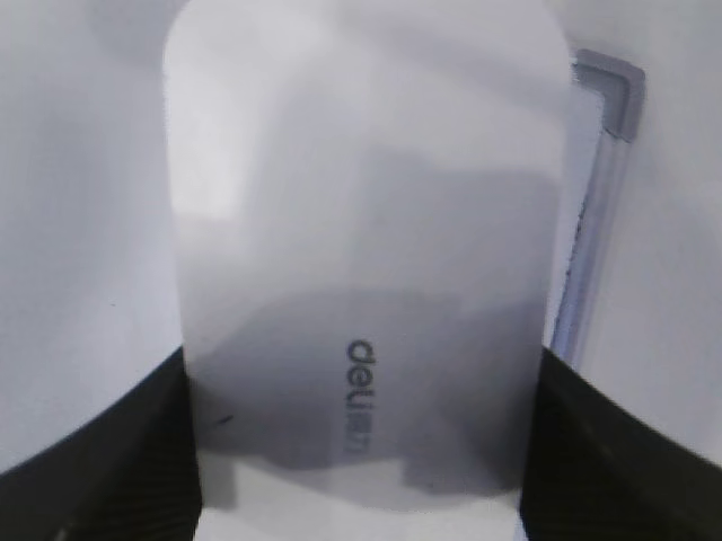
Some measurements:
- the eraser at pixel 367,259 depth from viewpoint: 9 centimeters
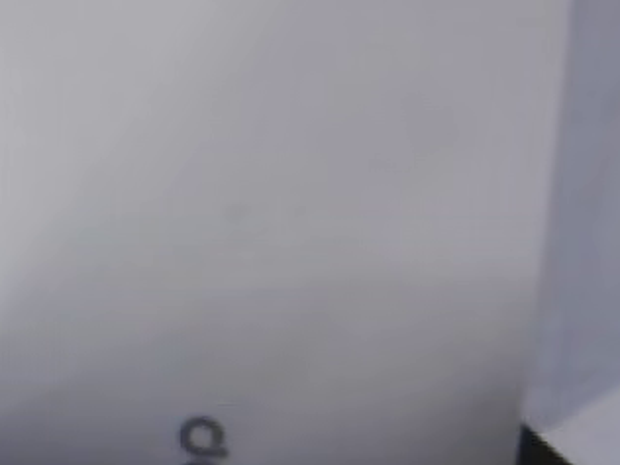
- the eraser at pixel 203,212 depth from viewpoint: 8 centimeters
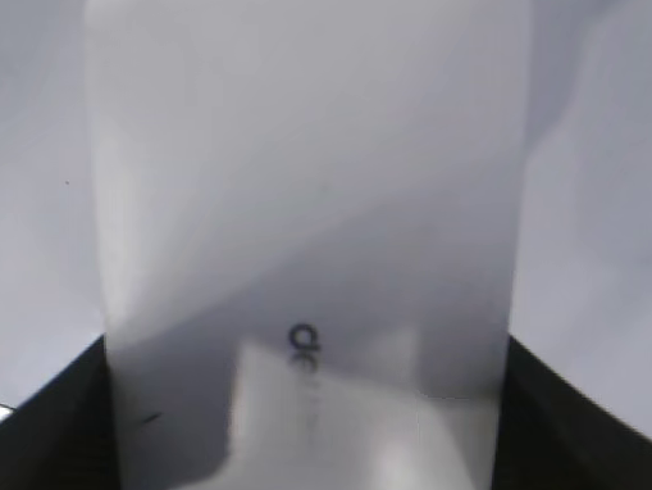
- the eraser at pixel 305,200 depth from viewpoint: 9 centimeters
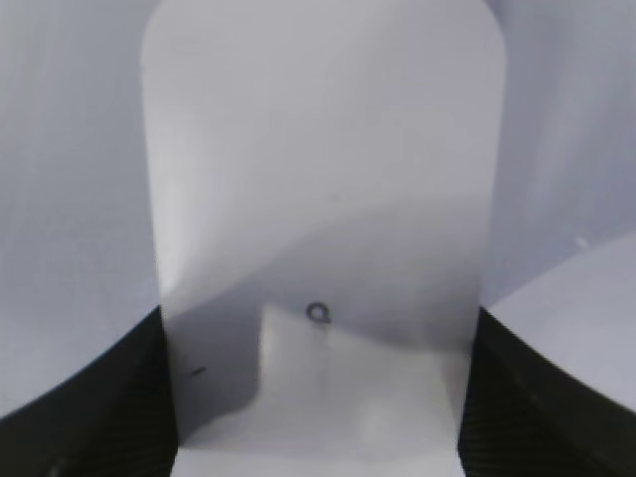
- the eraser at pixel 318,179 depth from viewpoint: 9 centimeters
